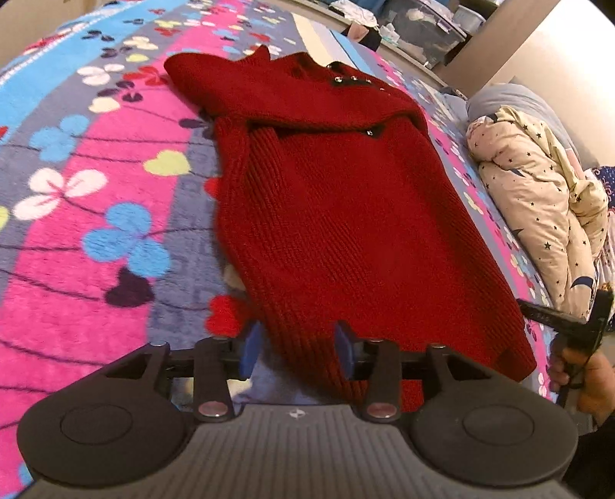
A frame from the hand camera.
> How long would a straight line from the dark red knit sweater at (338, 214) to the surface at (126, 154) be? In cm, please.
approx 21.9 centimetres
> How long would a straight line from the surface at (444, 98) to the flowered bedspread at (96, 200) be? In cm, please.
approx 178.5 centimetres
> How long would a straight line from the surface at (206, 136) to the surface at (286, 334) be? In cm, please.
approx 22.6 centimetres
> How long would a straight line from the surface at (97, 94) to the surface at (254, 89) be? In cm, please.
approx 20.4 centimetres
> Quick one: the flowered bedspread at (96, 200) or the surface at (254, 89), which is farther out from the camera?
Looks like the surface at (254, 89).
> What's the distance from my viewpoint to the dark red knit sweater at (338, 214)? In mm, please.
That's 288 millimetres.
